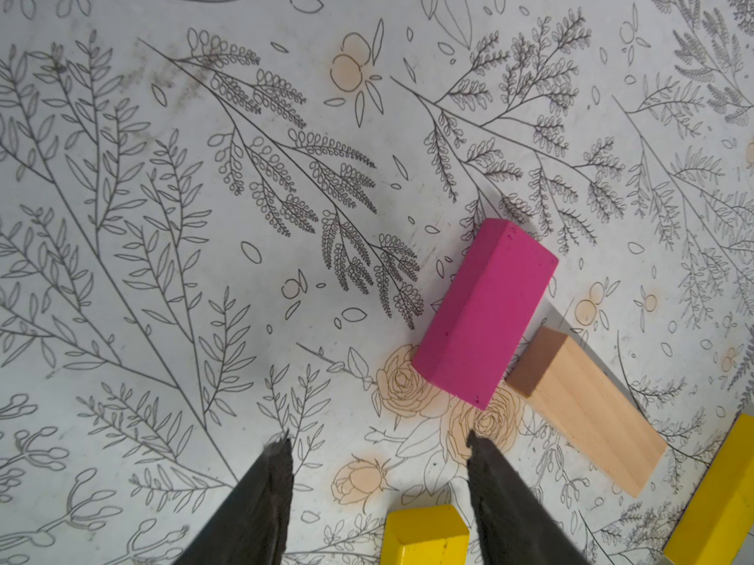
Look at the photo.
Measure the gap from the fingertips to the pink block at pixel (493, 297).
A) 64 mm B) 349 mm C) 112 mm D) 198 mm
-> A
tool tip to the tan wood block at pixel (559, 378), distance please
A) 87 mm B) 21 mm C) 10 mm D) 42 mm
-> A
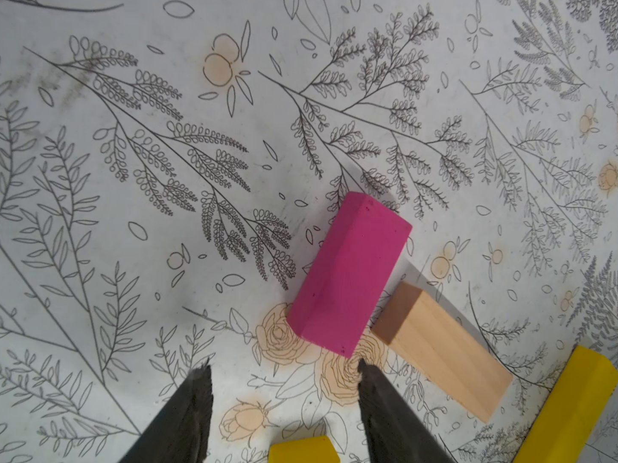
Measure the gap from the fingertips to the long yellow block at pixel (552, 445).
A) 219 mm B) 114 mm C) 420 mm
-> A
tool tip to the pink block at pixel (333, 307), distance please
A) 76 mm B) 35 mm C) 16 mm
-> B
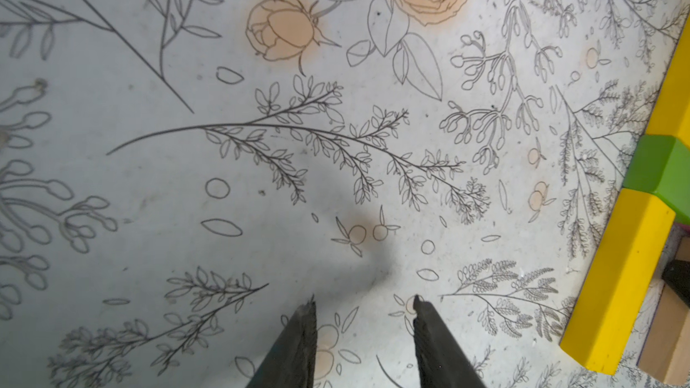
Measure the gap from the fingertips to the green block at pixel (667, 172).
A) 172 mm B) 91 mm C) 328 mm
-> A
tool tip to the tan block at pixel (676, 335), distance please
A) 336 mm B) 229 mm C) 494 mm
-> B
